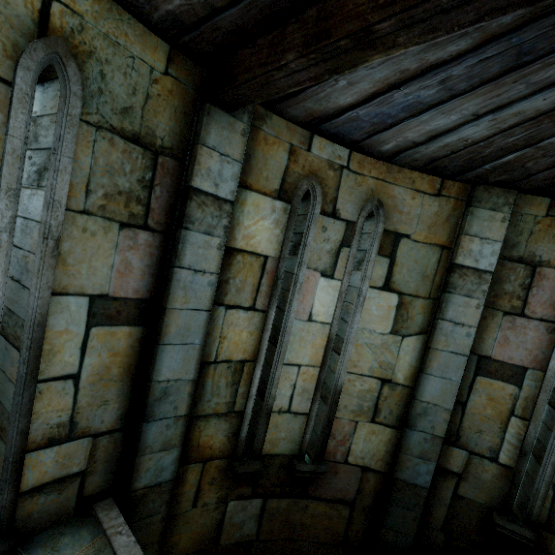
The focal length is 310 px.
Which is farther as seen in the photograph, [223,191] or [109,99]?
[223,191]

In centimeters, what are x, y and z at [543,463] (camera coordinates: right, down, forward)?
(328, 230, 385)

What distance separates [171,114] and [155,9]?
666 millimetres

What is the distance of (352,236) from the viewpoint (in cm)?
393

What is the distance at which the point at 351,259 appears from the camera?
3.92m

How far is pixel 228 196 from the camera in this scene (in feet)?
9.87

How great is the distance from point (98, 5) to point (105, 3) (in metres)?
0.05

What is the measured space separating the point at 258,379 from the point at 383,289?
6.46 ft

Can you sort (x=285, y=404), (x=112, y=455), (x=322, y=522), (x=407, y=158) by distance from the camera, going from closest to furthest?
(x=112, y=455) < (x=407, y=158) < (x=285, y=404) < (x=322, y=522)

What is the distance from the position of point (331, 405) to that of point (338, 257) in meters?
1.97

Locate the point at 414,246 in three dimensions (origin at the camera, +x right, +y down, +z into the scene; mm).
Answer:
(1755, -392, 4079)

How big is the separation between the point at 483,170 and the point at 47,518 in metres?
5.43

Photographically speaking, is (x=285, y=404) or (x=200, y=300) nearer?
(x=200, y=300)

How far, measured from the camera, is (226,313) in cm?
337

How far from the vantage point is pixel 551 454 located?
150 inches

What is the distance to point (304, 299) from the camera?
383 centimetres

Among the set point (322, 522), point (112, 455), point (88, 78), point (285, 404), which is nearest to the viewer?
point (88, 78)

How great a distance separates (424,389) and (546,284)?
196cm

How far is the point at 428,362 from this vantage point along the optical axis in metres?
4.07

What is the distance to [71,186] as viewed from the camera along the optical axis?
2177 millimetres

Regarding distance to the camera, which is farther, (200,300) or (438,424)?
(438,424)

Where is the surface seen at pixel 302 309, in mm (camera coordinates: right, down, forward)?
(307, 401, 3835)

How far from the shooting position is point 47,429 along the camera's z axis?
7.73ft
